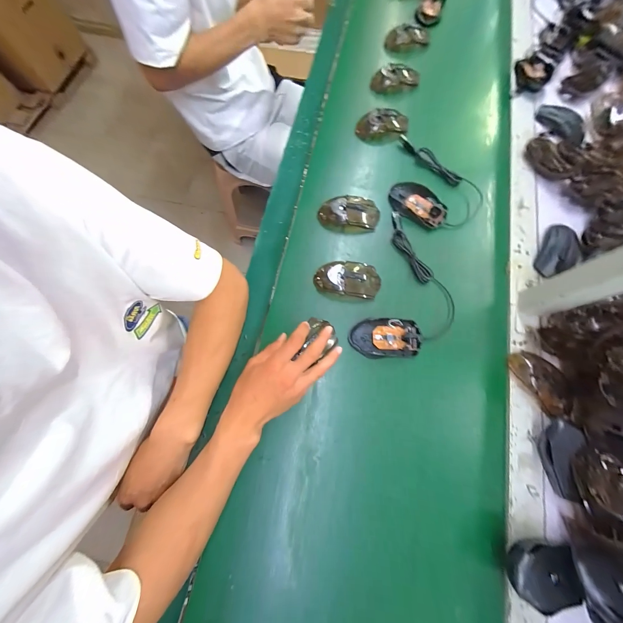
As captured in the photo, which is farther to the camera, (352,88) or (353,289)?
(352,88)

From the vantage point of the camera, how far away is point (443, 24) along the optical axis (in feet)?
2.69

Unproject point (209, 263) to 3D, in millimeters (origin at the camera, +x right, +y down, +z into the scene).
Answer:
(-128, -61, 330)

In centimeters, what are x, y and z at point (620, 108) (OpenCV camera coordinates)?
(65.4, -43.1, 55.4)

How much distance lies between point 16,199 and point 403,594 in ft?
2.29

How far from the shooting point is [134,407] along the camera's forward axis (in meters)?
0.34

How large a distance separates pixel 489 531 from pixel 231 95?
1092 mm

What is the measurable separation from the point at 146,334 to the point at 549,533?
24.00 inches

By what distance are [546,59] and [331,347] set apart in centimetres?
83.7

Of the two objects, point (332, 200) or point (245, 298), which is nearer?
point (245, 298)

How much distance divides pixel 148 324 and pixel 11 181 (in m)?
0.20

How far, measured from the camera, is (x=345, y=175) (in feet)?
1.69

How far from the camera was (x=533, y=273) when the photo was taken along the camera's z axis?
0.47 metres

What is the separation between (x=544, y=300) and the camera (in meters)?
0.40

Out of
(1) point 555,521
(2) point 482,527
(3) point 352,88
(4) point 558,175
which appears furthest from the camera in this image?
(3) point 352,88

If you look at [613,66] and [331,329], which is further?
[613,66]

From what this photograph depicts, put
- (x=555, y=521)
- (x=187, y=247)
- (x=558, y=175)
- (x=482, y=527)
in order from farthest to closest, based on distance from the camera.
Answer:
(x=558, y=175) → (x=482, y=527) → (x=555, y=521) → (x=187, y=247)

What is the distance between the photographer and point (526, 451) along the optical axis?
1.270ft

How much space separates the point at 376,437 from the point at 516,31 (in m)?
1.11

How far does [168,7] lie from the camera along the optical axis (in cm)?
46.5

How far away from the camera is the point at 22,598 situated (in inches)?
8.00

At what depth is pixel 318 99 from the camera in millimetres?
571

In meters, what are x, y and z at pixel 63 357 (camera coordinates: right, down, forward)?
(-0.224, 0.042, 0.236)
